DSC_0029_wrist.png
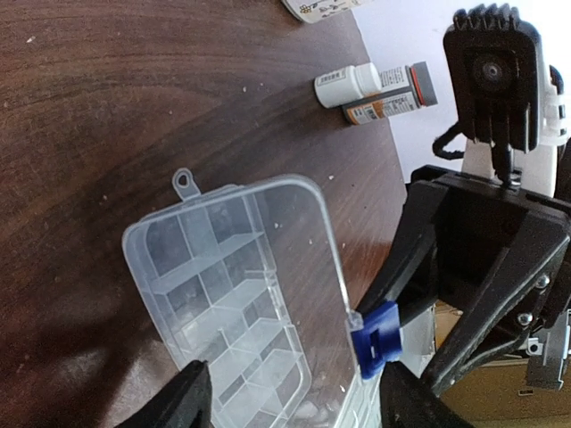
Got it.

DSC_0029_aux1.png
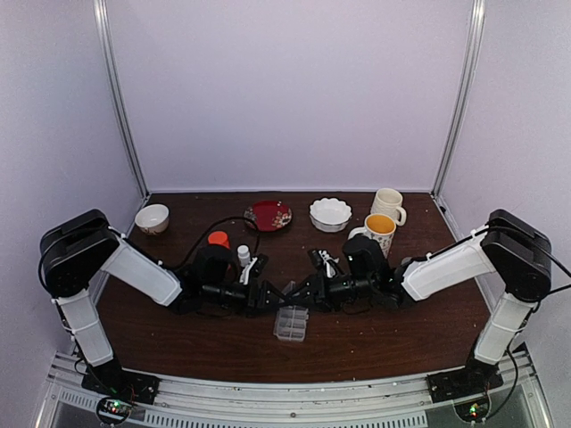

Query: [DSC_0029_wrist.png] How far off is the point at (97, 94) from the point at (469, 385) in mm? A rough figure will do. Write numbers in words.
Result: three thousand one hundred sixty-three millimetres
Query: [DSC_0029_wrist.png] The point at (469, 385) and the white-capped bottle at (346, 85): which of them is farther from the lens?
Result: the point at (469, 385)
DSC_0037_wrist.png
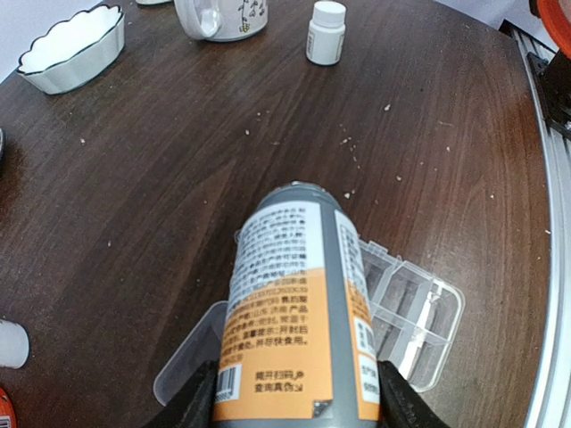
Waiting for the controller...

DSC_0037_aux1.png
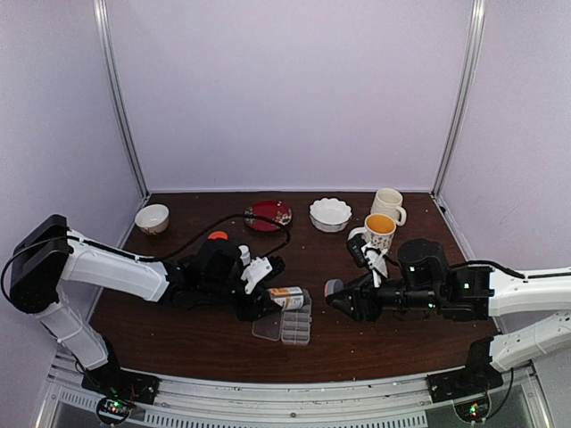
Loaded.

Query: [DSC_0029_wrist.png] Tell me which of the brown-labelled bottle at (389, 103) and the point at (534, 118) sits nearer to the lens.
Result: the point at (534, 118)
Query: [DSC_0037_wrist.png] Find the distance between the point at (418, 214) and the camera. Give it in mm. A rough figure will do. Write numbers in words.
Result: one hundred ninety-nine millimetres
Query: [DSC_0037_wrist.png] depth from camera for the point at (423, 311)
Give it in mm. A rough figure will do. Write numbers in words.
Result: one hundred sixty-two millimetres
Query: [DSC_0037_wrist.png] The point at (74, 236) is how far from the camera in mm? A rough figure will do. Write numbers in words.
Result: one hundred seventy-seven millimetres
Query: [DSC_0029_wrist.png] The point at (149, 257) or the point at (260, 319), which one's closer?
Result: the point at (149, 257)
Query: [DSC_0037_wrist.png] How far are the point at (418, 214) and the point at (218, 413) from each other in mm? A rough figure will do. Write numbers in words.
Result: one hundred seventy-nine millimetres
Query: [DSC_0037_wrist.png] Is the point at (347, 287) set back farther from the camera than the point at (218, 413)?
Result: yes
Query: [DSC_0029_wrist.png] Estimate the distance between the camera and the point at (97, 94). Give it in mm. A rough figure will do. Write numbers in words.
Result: ninety-five millimetres
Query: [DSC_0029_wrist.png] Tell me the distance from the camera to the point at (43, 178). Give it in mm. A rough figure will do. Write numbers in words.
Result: seventy-seven millimetres
